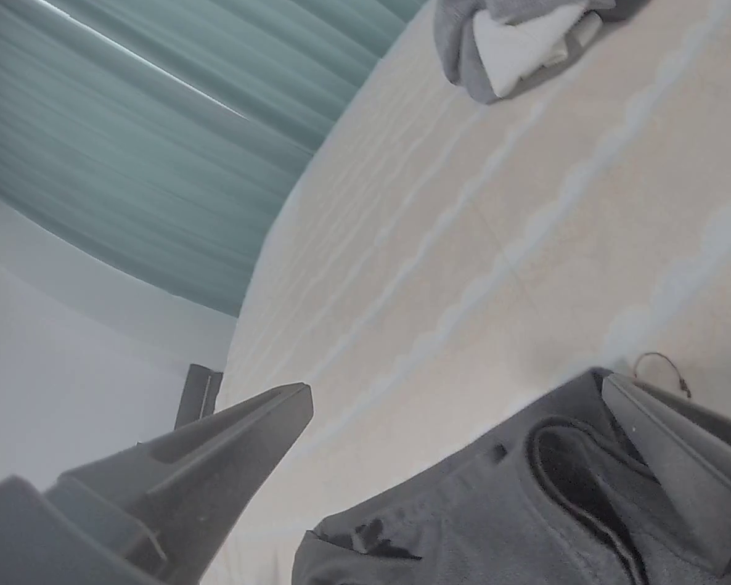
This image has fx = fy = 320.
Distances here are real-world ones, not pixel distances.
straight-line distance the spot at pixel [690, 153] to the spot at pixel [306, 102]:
159cm.
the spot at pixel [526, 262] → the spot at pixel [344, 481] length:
22cm.
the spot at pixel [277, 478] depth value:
39cm.
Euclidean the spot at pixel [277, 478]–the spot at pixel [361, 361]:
23cm.
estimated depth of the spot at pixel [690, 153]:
8cm.
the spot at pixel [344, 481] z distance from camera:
25cm.
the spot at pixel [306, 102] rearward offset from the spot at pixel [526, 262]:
121cm.
